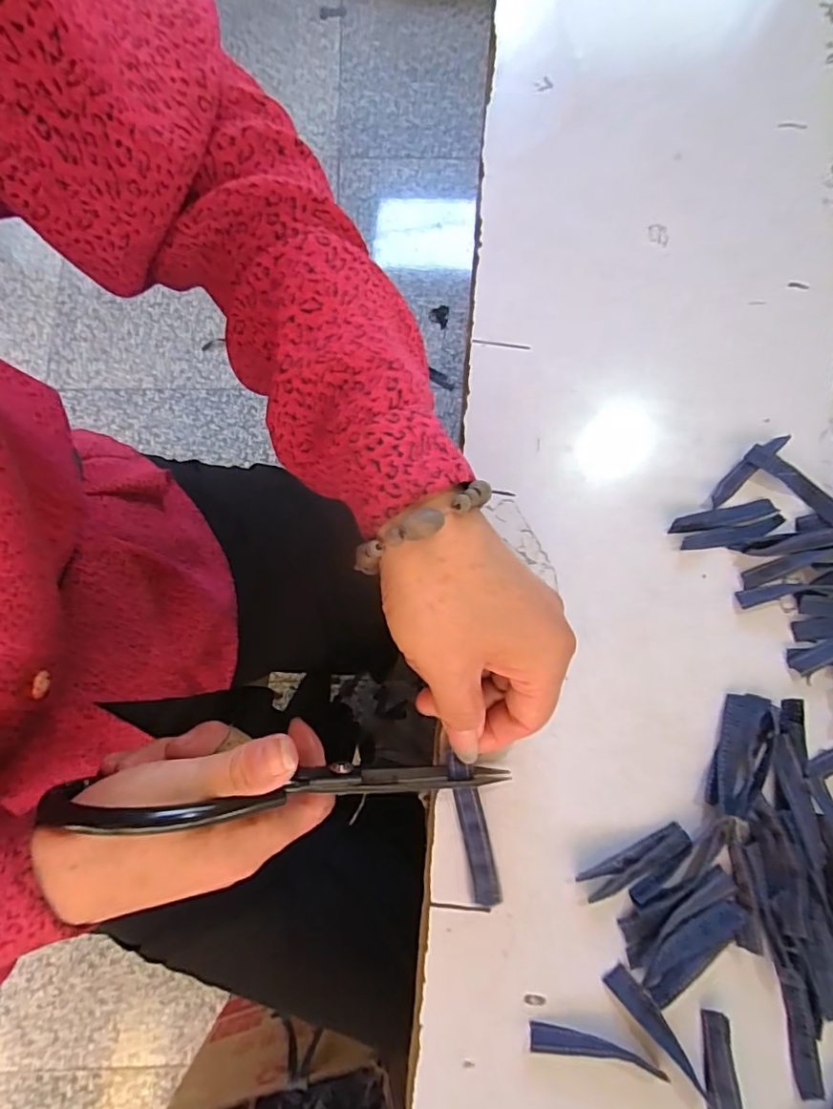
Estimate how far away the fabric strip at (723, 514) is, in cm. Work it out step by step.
Opposite edges: (668, 530), (775, 507)
Physical size ≈ 5.9 cm
Apparent size = √((775 - 668)² + (530 - 507)²) = 109 px
Focal length ≈ 550 px
Depth = focal length × physical size / apparent size = 550 × 5.9 / 109 = 29.8 cm
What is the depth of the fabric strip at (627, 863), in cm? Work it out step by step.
Opposite edges: (577, 882), (683, 829)
Physical size ≈ 5.5 cm
Apparent size = √((683 - 577)² + (882 - 829)²) = 119 px
Depth = focal length × physical size / apparent size = 550 × 5.5 / 119 = 25.4 cm
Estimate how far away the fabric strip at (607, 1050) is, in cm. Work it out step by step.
Opposite edges: (529, 1043), (664, 1073)
Physical size ≈ 6.0 cm
Apparent size = √((664 - 529)² + (1073 - 1043)²) = 138 px
Depth = focal length × physical size / apparent size = 550 × 6.0 / 138 = 23.9 cm
